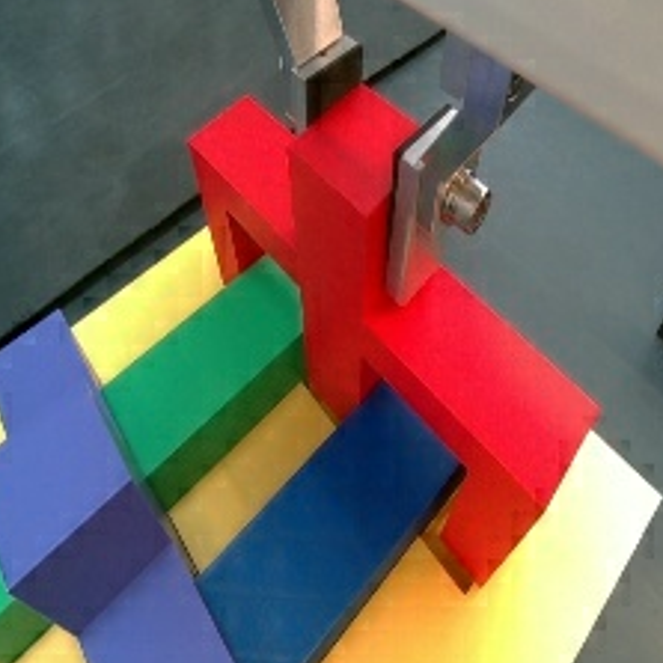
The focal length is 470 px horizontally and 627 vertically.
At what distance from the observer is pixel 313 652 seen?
0.455 ft

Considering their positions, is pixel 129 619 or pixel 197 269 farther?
pixel 197 269

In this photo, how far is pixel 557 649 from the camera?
160 mm

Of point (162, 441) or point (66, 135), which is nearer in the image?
point (162, 441)

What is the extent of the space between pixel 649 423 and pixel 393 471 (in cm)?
18.3

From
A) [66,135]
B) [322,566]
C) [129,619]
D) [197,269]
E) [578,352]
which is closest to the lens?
[129,619]

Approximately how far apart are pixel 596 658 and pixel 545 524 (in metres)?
0.068

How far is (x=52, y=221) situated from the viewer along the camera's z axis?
1.007 ft

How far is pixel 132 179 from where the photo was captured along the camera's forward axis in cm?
32.8

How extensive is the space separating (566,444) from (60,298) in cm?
32.0

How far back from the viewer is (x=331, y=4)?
0.417 feet

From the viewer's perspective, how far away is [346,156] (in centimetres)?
12.5

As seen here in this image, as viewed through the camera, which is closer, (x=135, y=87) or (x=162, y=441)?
(x=162, y=441)

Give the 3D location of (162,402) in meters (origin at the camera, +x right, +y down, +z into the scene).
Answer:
(-0.067, 0.021, 0.184)

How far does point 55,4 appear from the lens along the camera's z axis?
0.303 meters

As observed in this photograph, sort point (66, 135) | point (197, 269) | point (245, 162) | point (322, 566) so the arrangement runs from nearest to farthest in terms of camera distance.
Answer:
point (322, 566) → point (245, 162) → point (197, 269) → point (66, 135)

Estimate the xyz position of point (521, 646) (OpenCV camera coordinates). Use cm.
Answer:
(6.6, 8.3, 16.1)

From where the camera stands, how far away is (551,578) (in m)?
0.171

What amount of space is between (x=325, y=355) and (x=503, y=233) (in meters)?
0.207

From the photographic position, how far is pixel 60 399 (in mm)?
126

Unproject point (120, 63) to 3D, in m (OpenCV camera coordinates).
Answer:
(-0.147, -0.140, 0.322)

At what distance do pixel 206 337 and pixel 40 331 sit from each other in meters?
0.063

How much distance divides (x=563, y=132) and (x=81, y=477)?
0.400 metres
